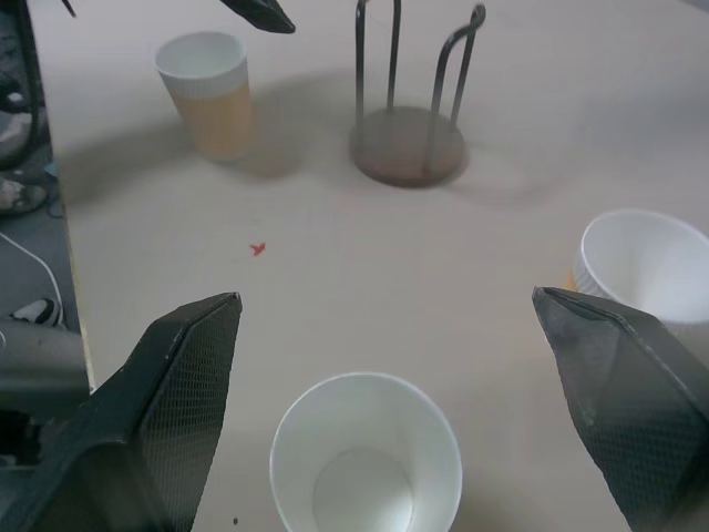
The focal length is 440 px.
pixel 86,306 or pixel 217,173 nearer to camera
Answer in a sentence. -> Of the two, pixel 86,306 and pixel 217,173, the one nearest the camera is pixel 86,306.
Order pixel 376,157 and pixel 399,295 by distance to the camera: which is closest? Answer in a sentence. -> Of pixel 376,157 and pixel 399,295, the one in front from the camera's view is pixel 399,295.
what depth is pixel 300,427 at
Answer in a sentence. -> Pixel 300,427 appears at a camera distance of 194 millimeters.
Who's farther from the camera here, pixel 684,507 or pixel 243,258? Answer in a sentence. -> Between pixel 684,507 and pixel 243,258, the greater distance from the camera belongs to pixel 243,258.
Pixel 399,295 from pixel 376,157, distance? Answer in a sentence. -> Taking depth into account, pixel 399,295 and pixel 376,157 are 145 millimeters apart.
